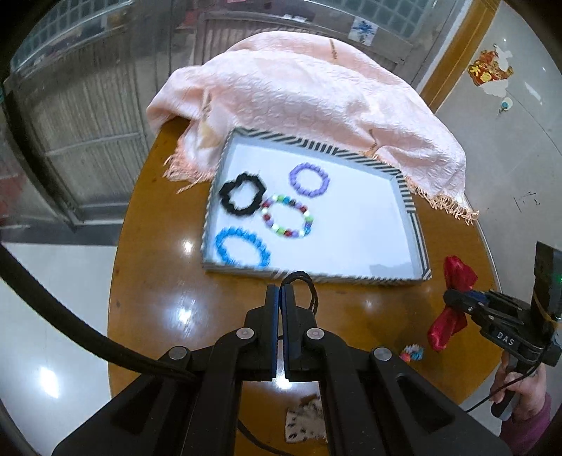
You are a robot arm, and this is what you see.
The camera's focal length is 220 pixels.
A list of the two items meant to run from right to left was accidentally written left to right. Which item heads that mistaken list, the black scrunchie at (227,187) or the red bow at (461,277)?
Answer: The black scrunchie.
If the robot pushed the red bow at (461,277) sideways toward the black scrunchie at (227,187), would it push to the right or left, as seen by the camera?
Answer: Left.
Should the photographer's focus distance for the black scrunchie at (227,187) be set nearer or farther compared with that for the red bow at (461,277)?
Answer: Farther.
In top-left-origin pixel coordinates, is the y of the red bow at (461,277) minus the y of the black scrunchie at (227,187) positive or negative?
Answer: Positive.
